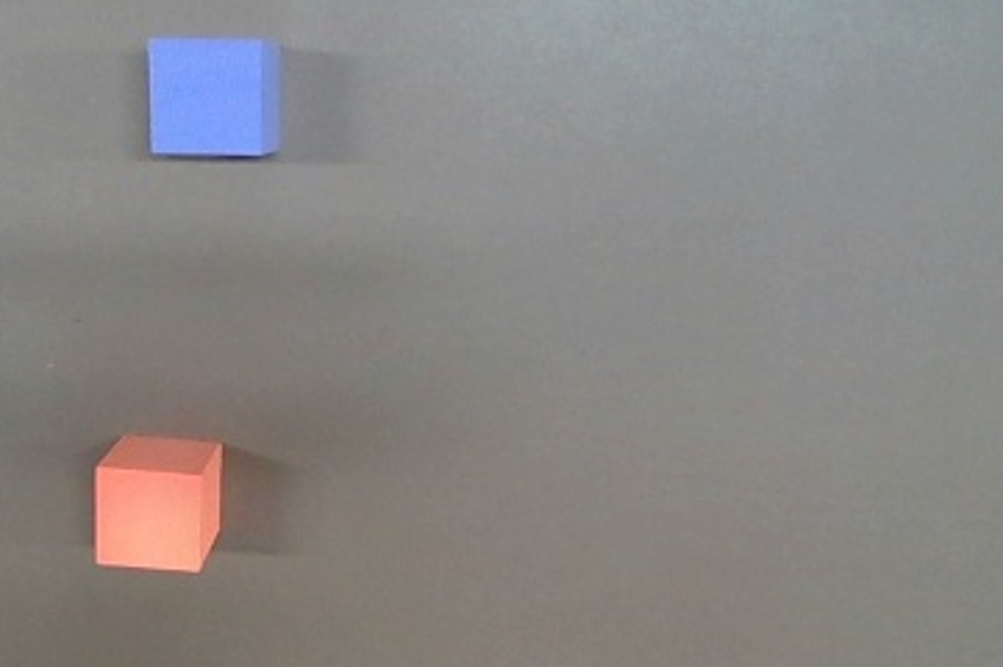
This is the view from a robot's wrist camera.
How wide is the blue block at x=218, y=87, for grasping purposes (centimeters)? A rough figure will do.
7cm
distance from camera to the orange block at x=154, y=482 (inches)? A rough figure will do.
24in
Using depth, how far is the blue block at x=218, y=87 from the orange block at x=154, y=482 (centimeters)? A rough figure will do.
23cm
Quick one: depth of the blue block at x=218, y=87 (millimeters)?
561mm
